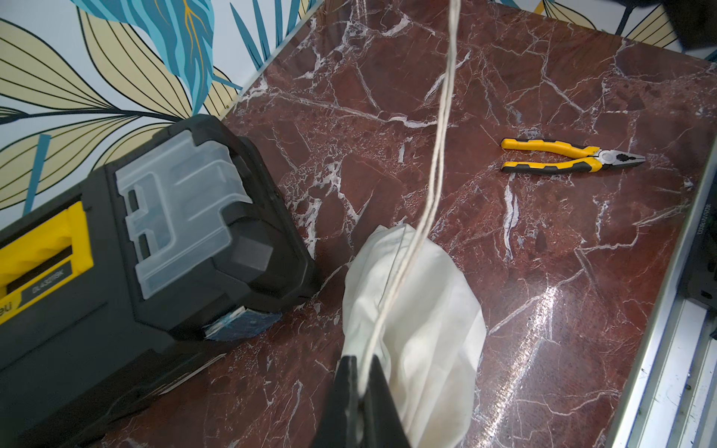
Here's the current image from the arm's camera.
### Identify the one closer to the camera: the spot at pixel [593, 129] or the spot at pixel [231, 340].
spot at pixel [231, 340]

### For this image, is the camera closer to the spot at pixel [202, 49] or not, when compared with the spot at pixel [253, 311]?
no

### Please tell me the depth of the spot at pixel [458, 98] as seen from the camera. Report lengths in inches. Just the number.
17.0

